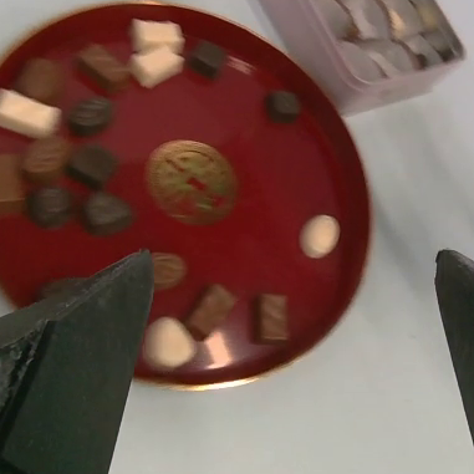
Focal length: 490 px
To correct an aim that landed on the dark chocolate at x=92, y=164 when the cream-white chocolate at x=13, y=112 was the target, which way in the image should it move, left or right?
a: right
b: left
b
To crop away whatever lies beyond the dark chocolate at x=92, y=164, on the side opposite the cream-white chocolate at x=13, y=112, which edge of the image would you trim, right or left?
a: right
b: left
a
